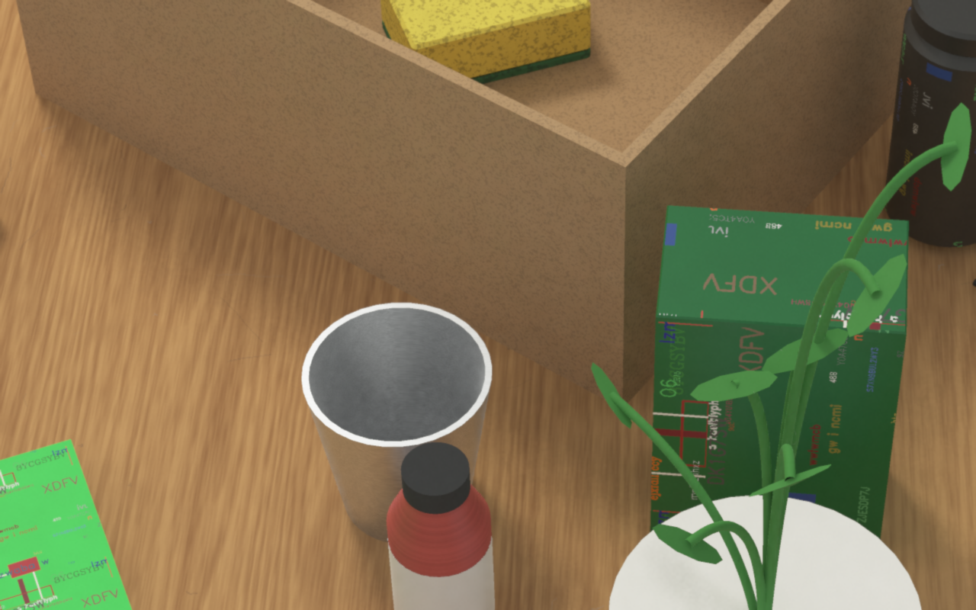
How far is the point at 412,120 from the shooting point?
132.1 cm

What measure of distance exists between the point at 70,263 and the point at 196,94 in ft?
0.368

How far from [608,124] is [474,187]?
0.193 metres

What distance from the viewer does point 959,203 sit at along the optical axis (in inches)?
55.18

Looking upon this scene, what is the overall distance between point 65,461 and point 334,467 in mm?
140

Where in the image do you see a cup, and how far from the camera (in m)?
(393, 398), 1.330 m

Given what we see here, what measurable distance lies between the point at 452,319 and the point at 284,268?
176 millimetres

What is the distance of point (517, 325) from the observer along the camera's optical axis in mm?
1377

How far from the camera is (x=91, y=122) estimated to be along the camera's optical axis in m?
1.515

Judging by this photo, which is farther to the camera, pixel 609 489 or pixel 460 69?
pixel 460 69

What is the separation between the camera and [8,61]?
1.551 m

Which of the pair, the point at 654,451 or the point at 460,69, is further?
the point at 460,69

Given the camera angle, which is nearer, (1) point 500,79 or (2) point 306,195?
(2) point 306,195

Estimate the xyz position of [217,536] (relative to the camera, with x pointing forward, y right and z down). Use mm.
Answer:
(1319, -130, 112)

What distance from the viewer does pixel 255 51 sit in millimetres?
1369

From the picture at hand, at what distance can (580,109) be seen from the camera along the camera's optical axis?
4.946 feet

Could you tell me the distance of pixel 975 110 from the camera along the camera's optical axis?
1.353 meters

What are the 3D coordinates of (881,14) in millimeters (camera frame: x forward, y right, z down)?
(1423, 205, -151)
